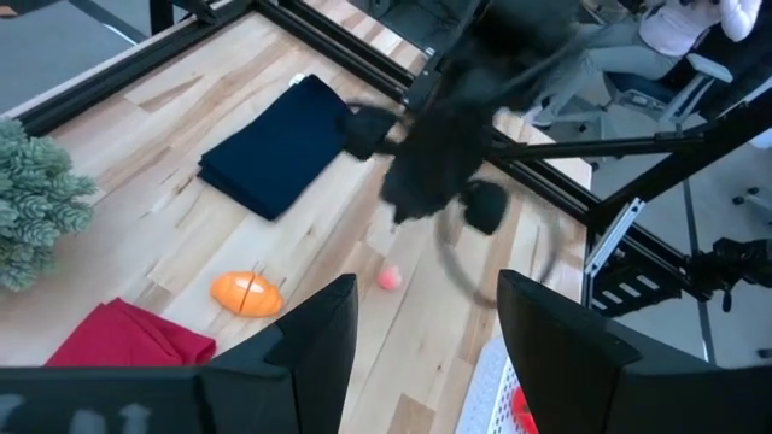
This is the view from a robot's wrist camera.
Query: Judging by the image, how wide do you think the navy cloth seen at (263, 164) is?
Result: roughly 11.8 centimeters
